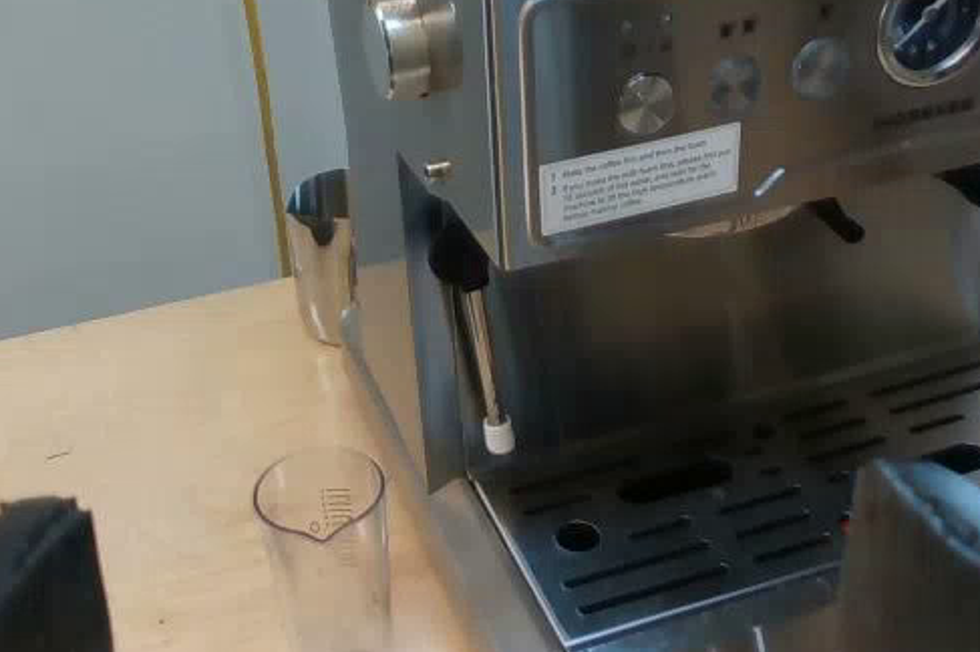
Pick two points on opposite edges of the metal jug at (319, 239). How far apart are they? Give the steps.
Real size ≈ 10.8 cm
Edges: (315, 175), (328, 346)
Apparent size = √((328 - 315)² + (346 - 175)²) = 171 px
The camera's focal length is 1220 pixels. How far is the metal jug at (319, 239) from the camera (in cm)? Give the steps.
Depth = focal length × real size / apparent size = 1220 × 10.8 / 171 = 77.1 cm
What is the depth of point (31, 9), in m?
1.039
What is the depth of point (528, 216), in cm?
38.1
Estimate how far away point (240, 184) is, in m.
1.181
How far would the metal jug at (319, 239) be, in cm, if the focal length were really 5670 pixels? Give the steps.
Depth = focal length × real size / apparent size = 5670 × 10.8 / 171 = 358.1 cm
